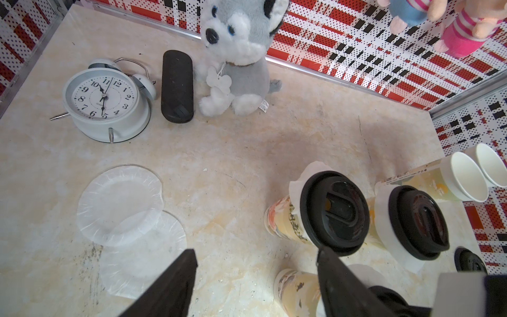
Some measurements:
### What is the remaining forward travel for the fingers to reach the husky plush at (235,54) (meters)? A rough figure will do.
Roughly 0.25 m.

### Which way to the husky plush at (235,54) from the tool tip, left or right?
Left.

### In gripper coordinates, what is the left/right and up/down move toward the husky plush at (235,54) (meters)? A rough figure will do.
Left 0.03 m, then up 0.09 m.

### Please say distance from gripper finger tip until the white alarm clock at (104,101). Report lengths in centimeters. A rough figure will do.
Roughly 35 cm.

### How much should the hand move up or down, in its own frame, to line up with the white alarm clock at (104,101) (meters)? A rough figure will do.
Up 0.03 m.

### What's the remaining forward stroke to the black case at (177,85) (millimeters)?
Roughly 316 mm.

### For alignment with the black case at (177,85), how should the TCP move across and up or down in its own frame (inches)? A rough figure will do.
Left 6 in, then up 2 in.

